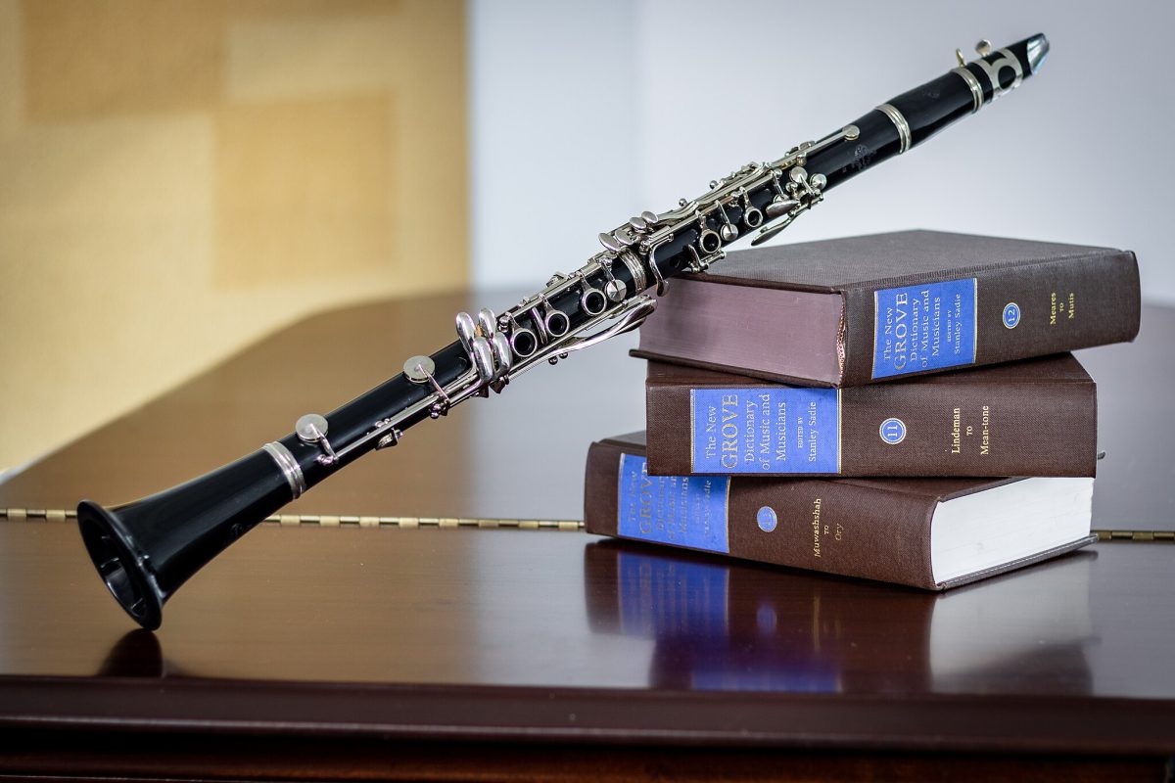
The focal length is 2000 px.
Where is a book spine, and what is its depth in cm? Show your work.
Pixel: (874, 430)
Endpoints: (648, 430), (1097, 426)
Apparent size = √((1097 − 648)² + (430 − 426)²) = 449 px
True size ≈ 25.0 cm
Depth = focal length × true size ÷ apparent size = 2000 × 25.0 ÷ 449 = 111.4 cm
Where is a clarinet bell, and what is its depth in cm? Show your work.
Pixel: (176, 531)
Endpoints: (99, 575), (280, 471)
Apparent size = √((280 − 99)² + (575 − 471)²) = 209 px
True size ≈ 10.8 cm
Depth = focal length × true size ÷ apparent size = 2000 × 10.8 ÷ 209 = 103.3 cm
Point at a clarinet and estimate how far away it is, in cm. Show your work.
Pixel: (522, 337)
Endpoints: (99, 570), (1044, 41)
Apparent size = √((1044 − 99)² + (570 − 41)²) = 1083 px
True size ≈ 60.8 cm
Depth = focal length × true size ÷ apparent size = 2000 × 60.8 ÷ 1083 = 112.3 cm
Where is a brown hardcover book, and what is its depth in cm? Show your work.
Pixel: (841, 518)
Endpoints: (584, 500), (1092, 539)
Apparent size = √((1092 − 584)² + (539 − 500)²) = 509 px
True size ≈ 28.7 cm
Depth = focal length × true size ÷ apparent size = 2000 × 28.7 ÷ 509 = 112.8 cm
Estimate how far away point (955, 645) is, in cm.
101.0
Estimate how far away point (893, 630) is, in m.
1.031
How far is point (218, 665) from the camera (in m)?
0.992
